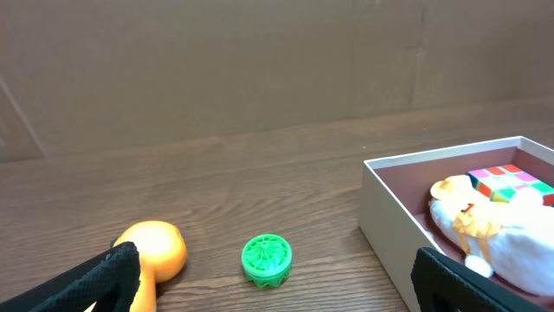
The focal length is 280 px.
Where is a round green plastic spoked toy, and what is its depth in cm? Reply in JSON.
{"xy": [266, 251], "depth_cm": 28.8}
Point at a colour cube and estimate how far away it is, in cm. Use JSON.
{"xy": [497, 181], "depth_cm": 30.2}
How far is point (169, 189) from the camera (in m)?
0.448
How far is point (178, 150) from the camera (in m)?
0.568
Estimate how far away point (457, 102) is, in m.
0.650
